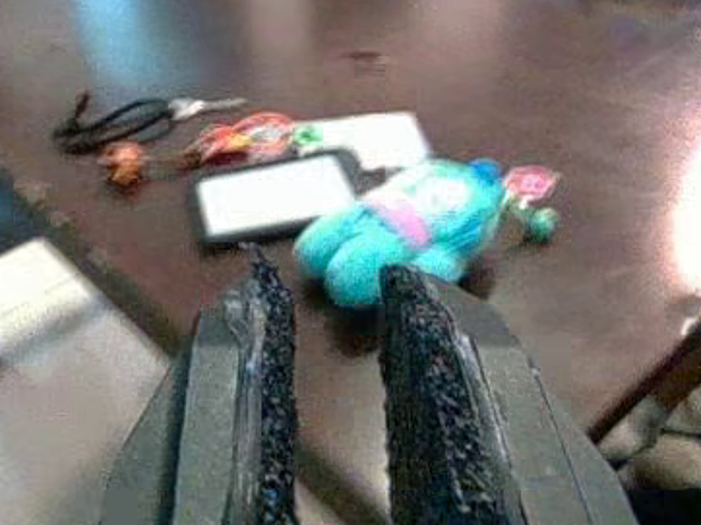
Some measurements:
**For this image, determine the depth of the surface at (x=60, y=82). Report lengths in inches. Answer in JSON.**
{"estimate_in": 22.0}

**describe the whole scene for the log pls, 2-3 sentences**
A two-jaw gripper points at a dark brown table with a turquoise plush-looking toy with a pink band just ahead of it. Behind and to the left are a dark-framed white rectangle, another white flat item, a colorful red-orange trinket and a black loop with a metallic end. The image is blurry, with bright glare on the right side.

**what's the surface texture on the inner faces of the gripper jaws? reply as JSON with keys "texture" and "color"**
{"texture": "rough, speckled", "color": "black"}

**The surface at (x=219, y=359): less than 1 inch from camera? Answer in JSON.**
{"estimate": false}

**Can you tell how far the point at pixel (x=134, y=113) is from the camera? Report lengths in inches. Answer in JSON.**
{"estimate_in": 20.4}

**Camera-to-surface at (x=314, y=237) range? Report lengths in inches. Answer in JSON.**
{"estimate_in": 14.4}

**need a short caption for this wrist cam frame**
Gripper facing a cluttered brown table

